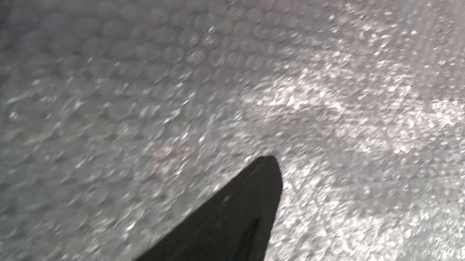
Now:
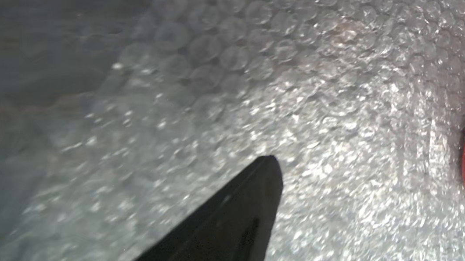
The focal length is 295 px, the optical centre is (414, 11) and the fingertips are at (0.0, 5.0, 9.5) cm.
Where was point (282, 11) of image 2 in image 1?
[81, 163]
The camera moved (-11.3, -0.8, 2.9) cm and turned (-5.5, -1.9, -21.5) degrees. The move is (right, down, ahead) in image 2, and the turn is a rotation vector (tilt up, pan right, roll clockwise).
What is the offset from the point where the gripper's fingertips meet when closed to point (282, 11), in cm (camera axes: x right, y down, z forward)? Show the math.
Match in image 1: (81, 163)
Lens distortion: small
Without the rotation = (81, 163) rotated by (5.5, 1.9, 21.5) degrees = (84, 4)
Shift in x = 84 - 282 = -198 px
Pixels from centre = 84 - 414 = -330 px
Depth = (focal length * move right - pixels from centre * move ahead) / shift = (295 * (-11.3) - (-330) * 2.9) / (-198) = (-3333.5 - (-957)) / (-198) = -2376.5 / (-198) = 12.0 cm
Right of the camera = (x - centre x) * depth / focal length = (282 - 414) * 12.0 / 295 = -5.4 cm
Down from the camera = (y - centre y) * depth / focal length = (11 - 11) * 12.0 / 295 = 0.0 cm
From the fingertips = (right, down, depth) - fingertips = (-5.4, 0.0, 12.0) - (0.0, 5.0, 9.5) = (-5.4, -5.0, 2.5) cm
If I closed now, would that point be between the fingertips? no
